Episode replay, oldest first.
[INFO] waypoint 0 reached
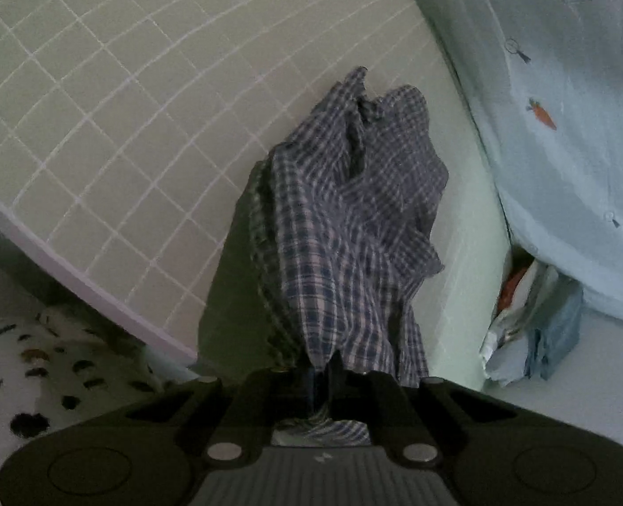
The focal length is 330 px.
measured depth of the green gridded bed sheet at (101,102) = 17.5 cm
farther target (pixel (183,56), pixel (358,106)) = pixel (358,106)
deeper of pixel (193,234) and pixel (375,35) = pixel (375,35)
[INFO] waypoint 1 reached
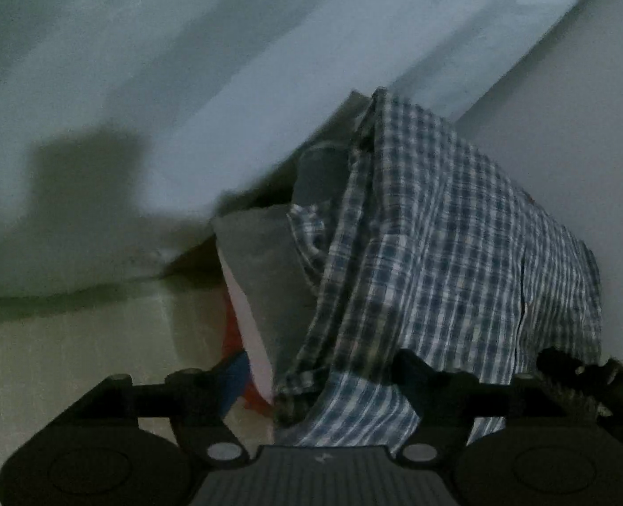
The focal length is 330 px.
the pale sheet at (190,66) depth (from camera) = 17.8 cm
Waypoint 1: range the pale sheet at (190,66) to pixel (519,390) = 23.3 cm
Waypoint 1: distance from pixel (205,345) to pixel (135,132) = 23.5 cm
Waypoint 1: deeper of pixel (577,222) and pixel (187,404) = pixel (577,222)
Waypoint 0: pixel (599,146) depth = 37.4 cm
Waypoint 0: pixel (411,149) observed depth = 37.5 cm
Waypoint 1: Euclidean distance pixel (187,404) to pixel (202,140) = 20.9 cm
